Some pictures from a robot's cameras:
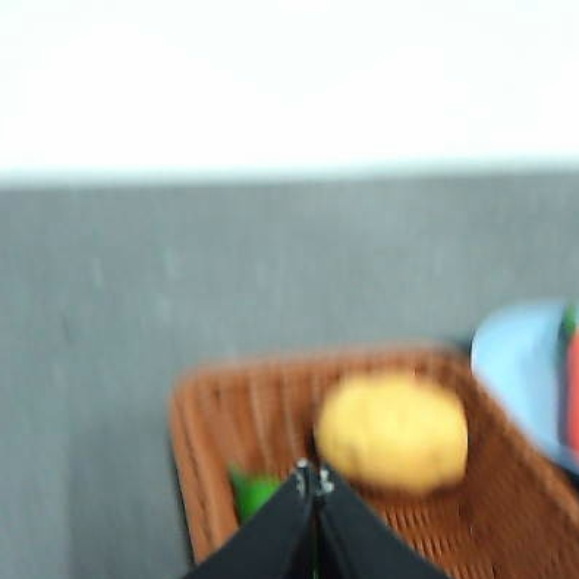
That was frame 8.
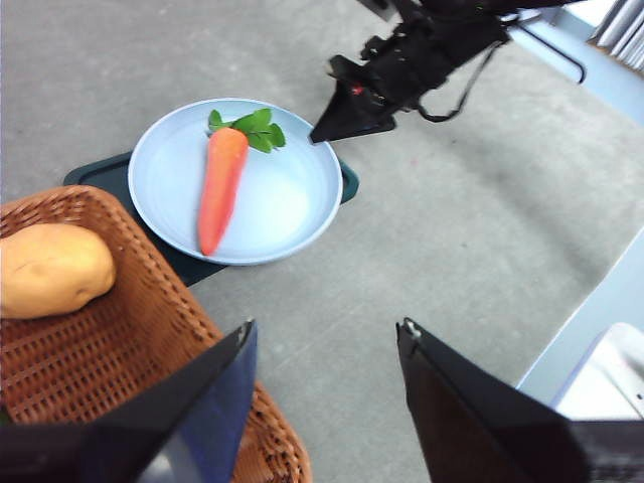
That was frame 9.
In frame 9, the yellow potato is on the left.
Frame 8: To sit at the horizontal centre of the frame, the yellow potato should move left.
